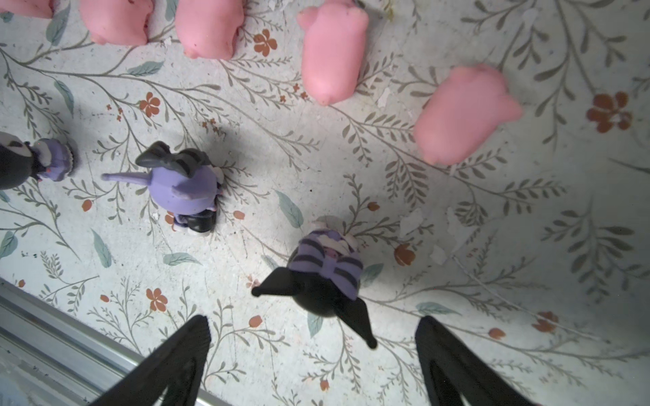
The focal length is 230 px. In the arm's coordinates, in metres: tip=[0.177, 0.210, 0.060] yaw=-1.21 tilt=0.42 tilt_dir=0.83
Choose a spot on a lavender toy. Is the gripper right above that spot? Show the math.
Lavender toy: at (321, 274)
Spot straight below the gripper: (314, 317)
Error right in the picture ~ 0.004 m
Error up in the picture ~ 0.021 m
Picture right, in the arm's axes = (cos(yaw), sin(yaw)) = (cos(-1.21), sin(-1.21)) = (0.353, -0.936)
Picture up, in the arm's axes = (-sin(yaw), cos(yaw)) = (0.936, 0.353)
Move = error right * picture right + error up * picture up = 0.004 * (0.353, -0.936) + 0.021 * (0.936, 0.353) = (0.021, 0.004) m
Target = tip + move = (0.177, 0.210) + (0.021, 0.004) = (0.198, 0.214) m
Length of the move = sqrt(0.021**2 + 0.004**2) = 0.021 m
Lined up (within 0.02 m)? 0.021 >= 0.02, so no
